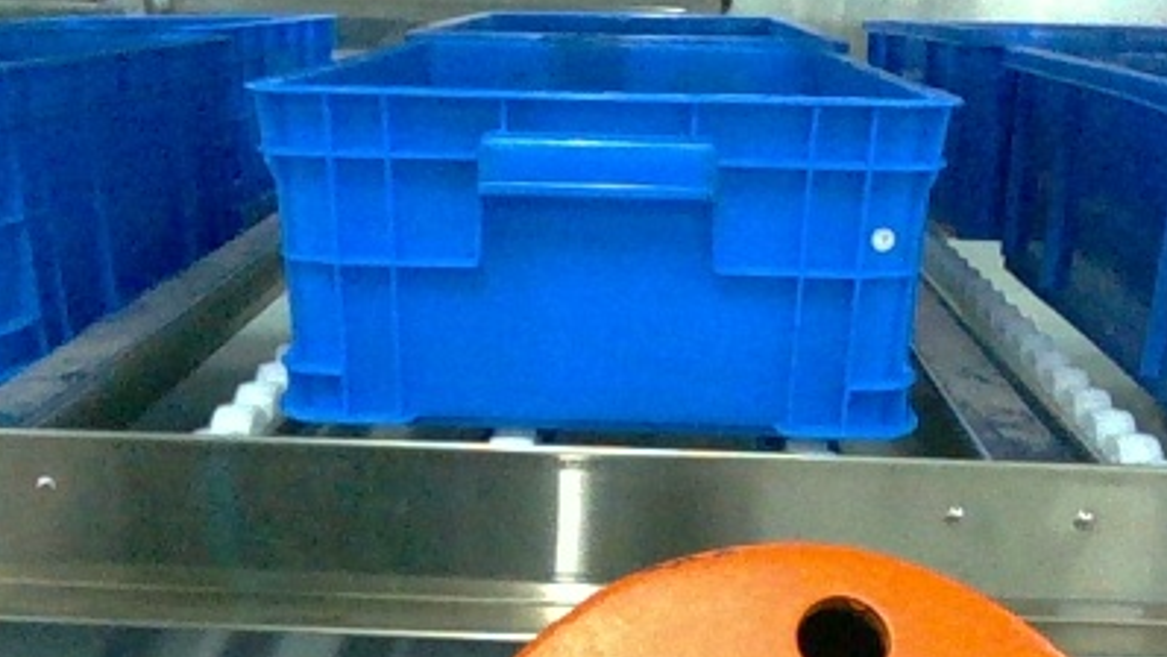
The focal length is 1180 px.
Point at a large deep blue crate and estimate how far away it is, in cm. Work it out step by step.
Location: (546, 230)
Opposite edges: (284, 222), (920, 241)
Apparent size = sqrt((920 - 284)**2 + (241 - 222)**2) = 636 px
Actual size ~ 29.3 cm
Depth = focal length * actual size / apparent size = 1180 * 29.3 / 636 = 54.4 cm
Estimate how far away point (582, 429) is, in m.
0.60
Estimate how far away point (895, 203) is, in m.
0.53
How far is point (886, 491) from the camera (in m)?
0.52
